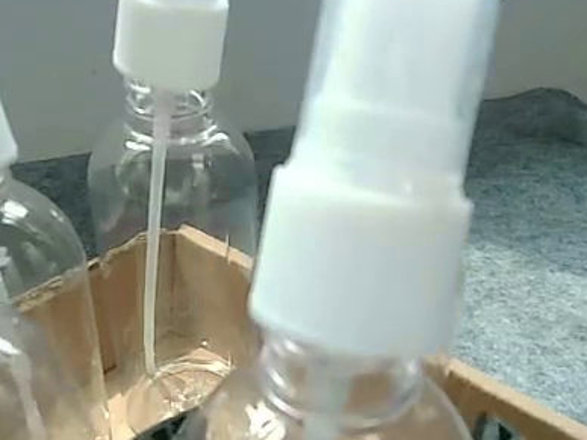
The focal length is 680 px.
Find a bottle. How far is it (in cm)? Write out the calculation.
Position in the image: (171, 170)
Endpoints: (90, 186), (254, 169)
Size in the image = √((254 - 90)² + (186 - 169)²) = 165 px
Physical size ≈ 4.0 cm
Distance = focal length · physical size / size in the image = 680 · 4.0 / 165 = 16.5 cm
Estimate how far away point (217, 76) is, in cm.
14.9
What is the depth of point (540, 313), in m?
0.265
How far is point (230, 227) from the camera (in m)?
0.169
